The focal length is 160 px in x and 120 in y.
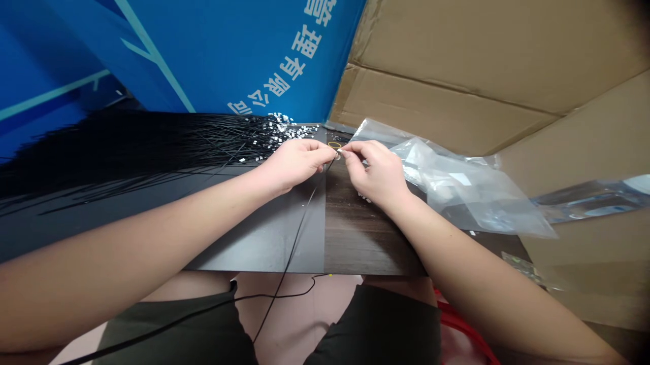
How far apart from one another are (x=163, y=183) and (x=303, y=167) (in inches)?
9.81

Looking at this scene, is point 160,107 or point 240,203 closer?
point 240,203

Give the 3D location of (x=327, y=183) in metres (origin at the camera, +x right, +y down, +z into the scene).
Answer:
(0.017, -0.001, 0.319)

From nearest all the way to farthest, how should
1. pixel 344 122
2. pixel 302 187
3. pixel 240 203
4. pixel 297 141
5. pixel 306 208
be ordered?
pixel 240 203
pixel 297 141
pixel 306 208
pixel 302 187
pixel 344 122

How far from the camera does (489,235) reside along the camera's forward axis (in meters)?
0.325

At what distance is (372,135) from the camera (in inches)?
16.39

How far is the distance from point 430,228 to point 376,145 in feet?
0.531

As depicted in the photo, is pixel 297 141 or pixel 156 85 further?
pixel 156 85

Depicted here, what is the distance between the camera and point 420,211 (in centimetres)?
22.0

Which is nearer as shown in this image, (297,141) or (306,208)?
(297,141)

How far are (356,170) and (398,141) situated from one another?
27.2cm

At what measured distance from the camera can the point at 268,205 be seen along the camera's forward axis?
10.70 inches

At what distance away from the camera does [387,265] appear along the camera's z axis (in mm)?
231

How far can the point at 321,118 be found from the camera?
1.493ft

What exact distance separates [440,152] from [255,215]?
0.478m

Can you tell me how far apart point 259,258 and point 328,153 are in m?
0.204

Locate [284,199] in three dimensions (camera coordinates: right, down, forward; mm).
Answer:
(-61, 38, 283)

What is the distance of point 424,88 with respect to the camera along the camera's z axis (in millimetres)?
322

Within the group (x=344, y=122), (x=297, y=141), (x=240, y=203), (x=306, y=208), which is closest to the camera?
(x=240, y=203)

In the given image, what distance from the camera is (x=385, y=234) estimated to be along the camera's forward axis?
266 millimetres

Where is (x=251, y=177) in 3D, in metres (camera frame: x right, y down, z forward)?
(-0.076, -0.008, 0.182)

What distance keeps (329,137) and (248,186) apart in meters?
0.327

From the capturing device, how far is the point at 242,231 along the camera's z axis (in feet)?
0.772
